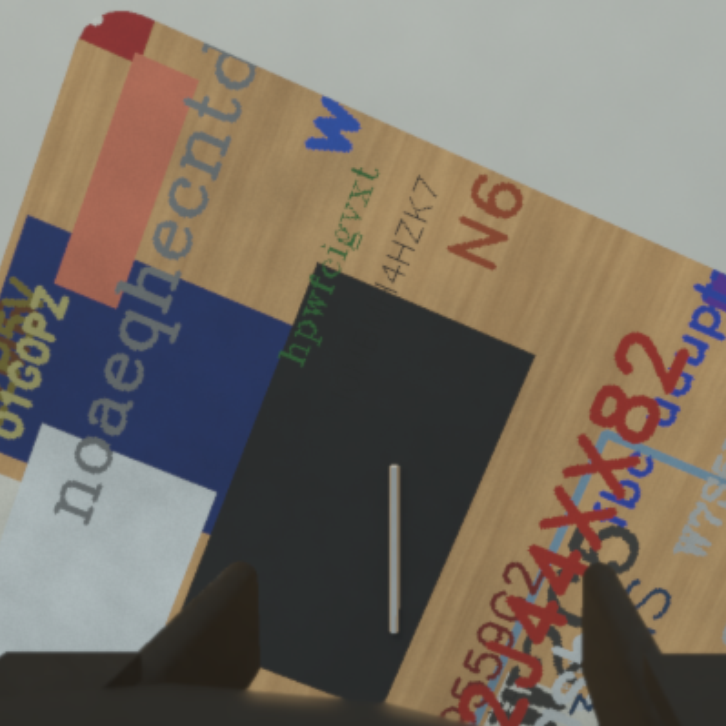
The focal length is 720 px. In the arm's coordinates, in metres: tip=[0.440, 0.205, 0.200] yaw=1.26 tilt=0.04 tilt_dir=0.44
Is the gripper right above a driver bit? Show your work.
Driver bit: pixel (393, 548)
Where the gripper would land: (435, 483)
Offset right in the picture ≈ -0.014 m
Offset up in the picture ≈ -0.021 m
Picture right, in the arm's axes = (cos(yaw), sin(yaw)) = (cos(1.26), sin(1.26)) = (0.306, 0.952)
Picture up, in the arm's axes = (-sin(yaw), cos(yaw)) = (-0.952, 0.306)
Move = offset right × picture right + offset up × picture up = -0.014 × (0.306, 0.952) + (-0.021) × (-0.952, 0.306) = (0.016, -0.020) m
Goal = tip + move = (0.440, 0.205) + (0.016, -0.020) = (0.456, 0.185) m
Length of the move = √(0.016² + (-0.020)²) = 0.026 m
Lined up (within 0.02 m)? 0.026 ≥ 0.02, so no
